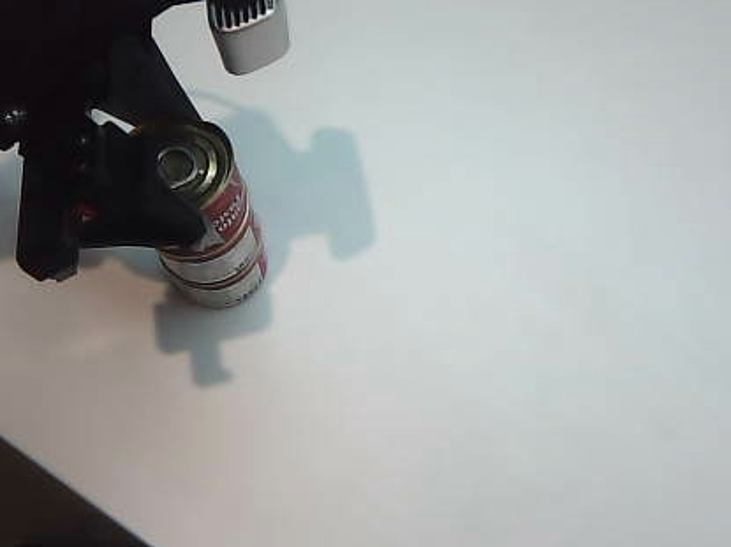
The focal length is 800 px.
> camera to the spot at (x=381, y=386) distance pls
[a] 23.9 centimeters
[b] 42.7 centimeters
[b]
> Does the gap between the lens and the spot at (x=391, y=164) exceed 60 centimeters?
[a] Yes
[b] No
[b]
> Is the spot at (x=238, y=430) nearer to the camera than the spot at (x=356, y=159), or the other way round?
[a] the spot at (x=238, y=430)
[b] the spot at (x=356, y=159)
[a]
> Compute the norm of the vector from the spot at (x=356, y=159) to the spot at (x=583, y=173).
[a] 9.2 centimeters
[b] 13.6 centimeters
[b]
> What's the z-distance of the spot at (x=326, y=164) from the camera?
[a] 22.2 centimeters
[b] 47.9 centimeters
[b]
